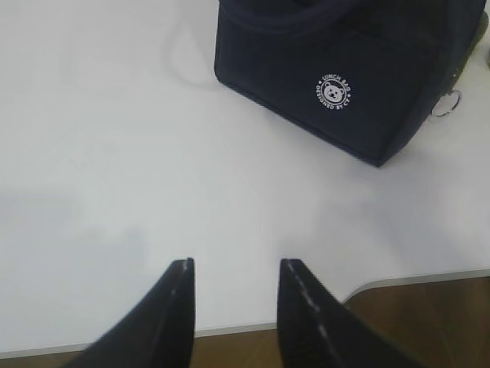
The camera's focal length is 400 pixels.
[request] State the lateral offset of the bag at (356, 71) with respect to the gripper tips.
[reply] right: 9.2 cm
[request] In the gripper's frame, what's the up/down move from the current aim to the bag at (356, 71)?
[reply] up: 4.6 cm
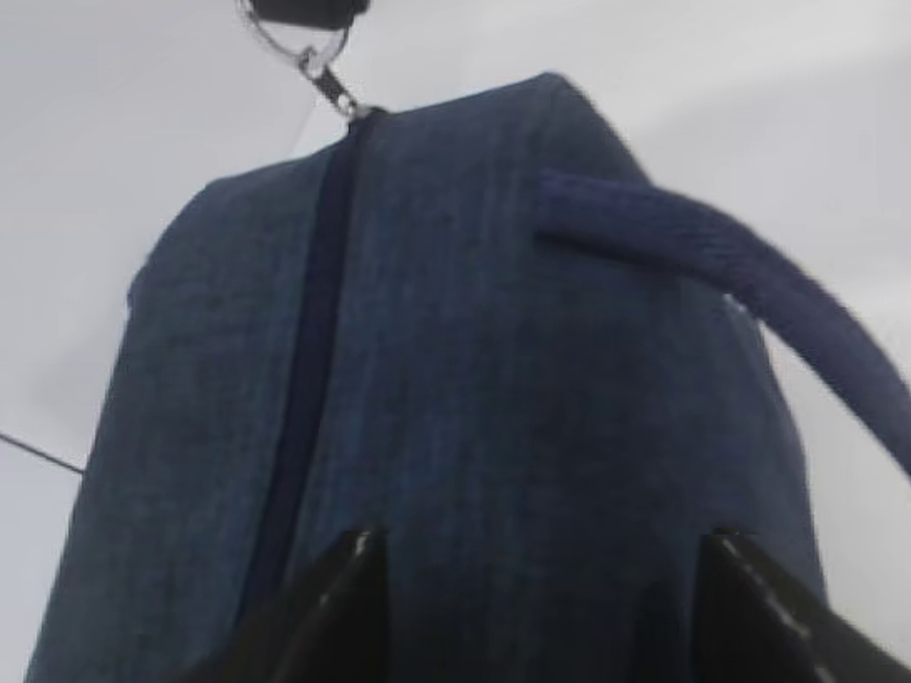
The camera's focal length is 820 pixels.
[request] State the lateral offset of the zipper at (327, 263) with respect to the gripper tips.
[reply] left: 3.9 cm
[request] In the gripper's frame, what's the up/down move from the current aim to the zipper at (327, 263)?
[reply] up: 4.0 cm
